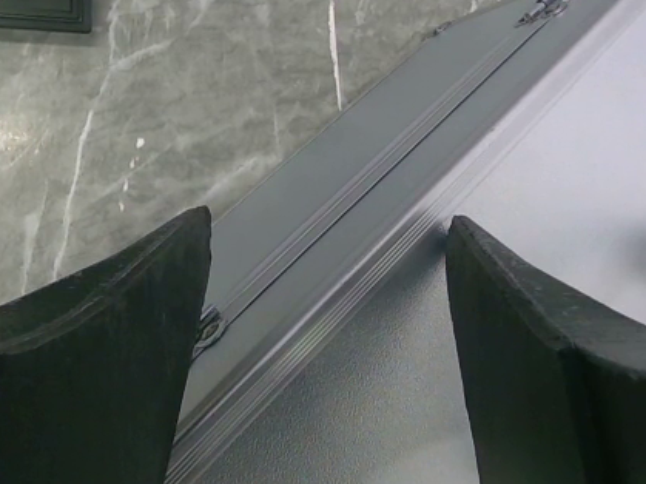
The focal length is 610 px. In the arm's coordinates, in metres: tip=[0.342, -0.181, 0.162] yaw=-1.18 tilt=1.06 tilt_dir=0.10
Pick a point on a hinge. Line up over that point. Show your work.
Hinge: at (549, 5)
Going straight down, the gripper lands at: (282, 224)
Error right in the picture ≈ 0.090 m
Error up in the picture ≈ 0.077 m
Picture right, in the arm's axes = (cos(yaw), sin(yaw)) = (cos(-1.18), sin(-1.18)) = (0.381, -0.925)
Picture up, in the arm's axes = (-sin(yaw), cos(yaw)) = (0.925, 0.381)
Move = error right × picture right + error up × picture up = 0.090 × (0.381, -0.925) + 0.077 × (0.925, 0.381) = (0.106, -0.054) m
New position = tip + move = (0.342, -0.181) + (0.106, -0.054) = (0.448, -0.235) m
Distance to move = √(0.106² + (-0.054)²) = 0.119 m
Lined up before moving (within 0.02 m)? 0.119 ≥ 0.02, so no
